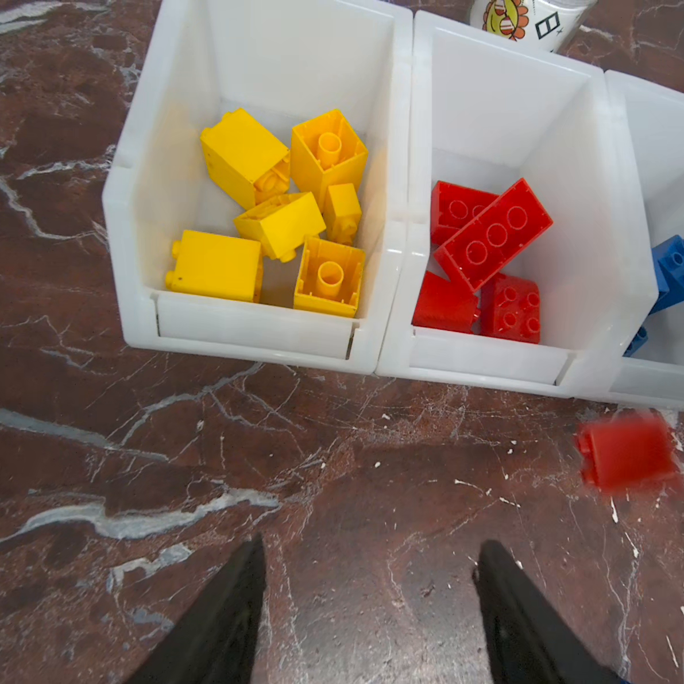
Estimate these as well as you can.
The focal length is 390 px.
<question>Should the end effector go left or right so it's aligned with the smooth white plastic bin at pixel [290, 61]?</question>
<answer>Left for the smooth white plastic bin at pixel [290, 61].</answer>
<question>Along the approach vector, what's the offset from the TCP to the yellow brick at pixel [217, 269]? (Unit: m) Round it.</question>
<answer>It's 0.13 meters.</answer>
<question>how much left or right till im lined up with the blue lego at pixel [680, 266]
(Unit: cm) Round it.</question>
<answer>Maybe 20 centimeters to the right.</answer>
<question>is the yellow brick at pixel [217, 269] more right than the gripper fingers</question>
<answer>no</answer>
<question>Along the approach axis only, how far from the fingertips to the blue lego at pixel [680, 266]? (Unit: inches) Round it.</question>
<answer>7 inches from the fingertips.</answer>
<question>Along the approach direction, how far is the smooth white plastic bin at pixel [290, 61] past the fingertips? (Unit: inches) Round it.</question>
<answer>8 inches ahead.</answer>
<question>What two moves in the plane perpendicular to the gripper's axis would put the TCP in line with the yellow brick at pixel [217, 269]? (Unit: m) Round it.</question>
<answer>Aligning the claw with the yellow brick at pixel [217, 269] in gripper coordinates takes 0.08 meters to the left and 0.03 meters up.</answer>
